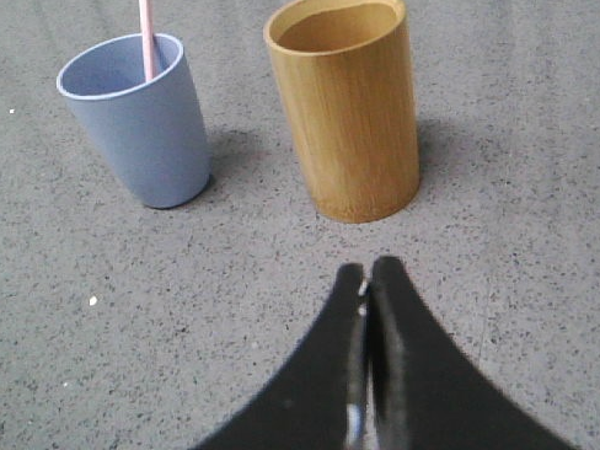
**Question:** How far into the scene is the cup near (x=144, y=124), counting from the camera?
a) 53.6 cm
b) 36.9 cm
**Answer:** b

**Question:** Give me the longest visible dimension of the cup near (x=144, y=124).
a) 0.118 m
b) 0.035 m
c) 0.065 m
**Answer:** a

